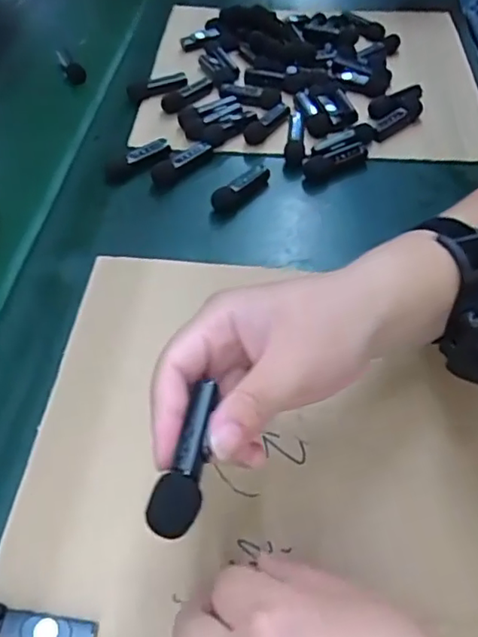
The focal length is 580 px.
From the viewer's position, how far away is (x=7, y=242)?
0.505 metres

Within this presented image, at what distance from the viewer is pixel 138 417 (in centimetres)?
40.2

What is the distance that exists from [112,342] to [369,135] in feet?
0.998

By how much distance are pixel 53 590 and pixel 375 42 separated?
597 millimetres

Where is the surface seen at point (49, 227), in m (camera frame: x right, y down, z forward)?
(-0.157, -0.076, 0.476)

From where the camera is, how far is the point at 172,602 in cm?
31.5

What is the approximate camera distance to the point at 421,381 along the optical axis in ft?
1.259

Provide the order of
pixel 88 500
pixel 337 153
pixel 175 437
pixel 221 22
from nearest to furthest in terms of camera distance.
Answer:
1. pixel 175 437
2. pixel 88 500
3. pixel 337 153
4. pixel 221 22

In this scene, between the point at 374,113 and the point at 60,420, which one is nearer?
the point at 60,420

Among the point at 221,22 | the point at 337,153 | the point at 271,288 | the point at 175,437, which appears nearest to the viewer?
the point at 175,437

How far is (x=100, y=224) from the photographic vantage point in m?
0.485

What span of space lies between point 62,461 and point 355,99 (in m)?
0.443

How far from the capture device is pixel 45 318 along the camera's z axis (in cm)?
42.8

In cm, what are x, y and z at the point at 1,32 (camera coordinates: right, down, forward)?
(-35.0, -42.0, 81.5)

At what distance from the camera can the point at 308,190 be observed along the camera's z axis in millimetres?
516

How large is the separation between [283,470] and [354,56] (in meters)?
0.451

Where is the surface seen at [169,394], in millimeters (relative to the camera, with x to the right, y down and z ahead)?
(-30, 32, 258)

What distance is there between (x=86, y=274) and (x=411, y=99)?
357 mm

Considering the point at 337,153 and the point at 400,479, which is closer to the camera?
the point at 400,479

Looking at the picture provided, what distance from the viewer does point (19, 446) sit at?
0.370 m

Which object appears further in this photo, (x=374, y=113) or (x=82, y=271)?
(x=374, y=113)

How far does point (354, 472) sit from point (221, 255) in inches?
7.62

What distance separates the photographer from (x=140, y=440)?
39.1 cm
